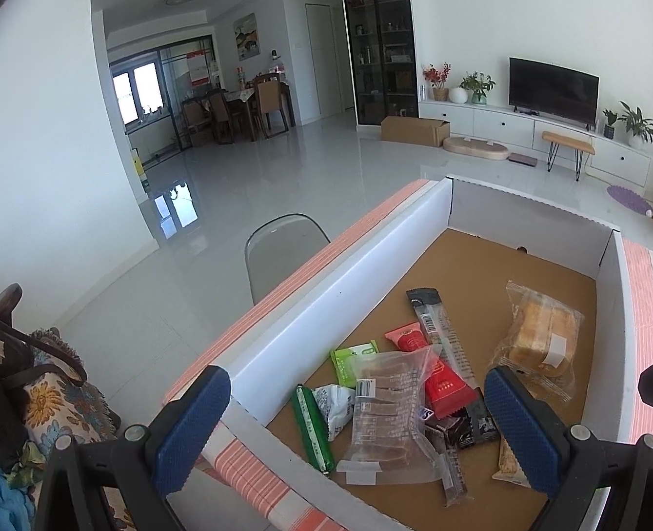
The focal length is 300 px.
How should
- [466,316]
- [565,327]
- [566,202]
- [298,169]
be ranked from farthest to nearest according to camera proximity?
[298,169] > [566,202] > [466,316] > [565,327]

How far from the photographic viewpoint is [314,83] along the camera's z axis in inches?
148.31

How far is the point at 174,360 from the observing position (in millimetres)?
986

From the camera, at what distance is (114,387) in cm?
88.8

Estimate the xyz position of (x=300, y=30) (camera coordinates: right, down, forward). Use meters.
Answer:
(-0.459, -3.282, 3.230)

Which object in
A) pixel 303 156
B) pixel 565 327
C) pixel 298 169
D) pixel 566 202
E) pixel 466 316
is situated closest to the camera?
pixel 565 327

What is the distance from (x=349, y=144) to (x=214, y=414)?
3.02 meters

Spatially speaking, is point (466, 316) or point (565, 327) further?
point (466, 316)

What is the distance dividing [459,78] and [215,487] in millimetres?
3321

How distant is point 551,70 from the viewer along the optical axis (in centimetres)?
160.4

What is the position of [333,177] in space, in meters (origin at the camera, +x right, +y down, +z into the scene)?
(0.044, -0.653, 2.177)

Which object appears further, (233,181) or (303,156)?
(303,156)

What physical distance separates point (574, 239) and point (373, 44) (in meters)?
3.17

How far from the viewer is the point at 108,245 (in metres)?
1.38

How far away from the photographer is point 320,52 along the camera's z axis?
3.58m

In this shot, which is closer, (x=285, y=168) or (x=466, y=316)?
(x=466, y=316)

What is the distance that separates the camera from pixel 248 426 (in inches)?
7.04

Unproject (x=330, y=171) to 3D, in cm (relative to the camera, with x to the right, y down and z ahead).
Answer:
(2.6, -74.7, 229.8)

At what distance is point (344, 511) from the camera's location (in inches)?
4.94

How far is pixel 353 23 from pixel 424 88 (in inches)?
44.04

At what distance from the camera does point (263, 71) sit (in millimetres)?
3777

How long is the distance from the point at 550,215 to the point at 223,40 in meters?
5.60

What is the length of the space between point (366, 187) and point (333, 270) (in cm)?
174.4
